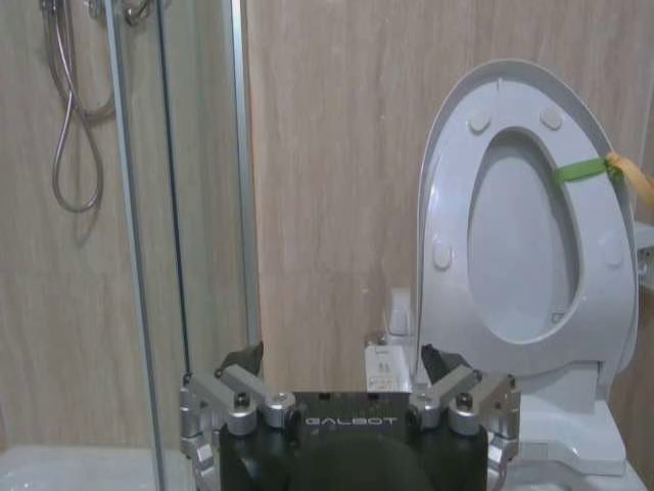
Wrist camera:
Of point (224, 285) and point (58, 332), the more distant from the viewpoint is point (58, 332).
From the lens, point (541, 30) is about 86cm away.
Point (53, 343) has a depth from the camera of 107cm.
Point (120, 87) has a depth from the camera of 58cm.
Point (280, 361) has a depth from the camera of 100cm.
The distance from the camera to point (634, 161) comes out to 89cm.
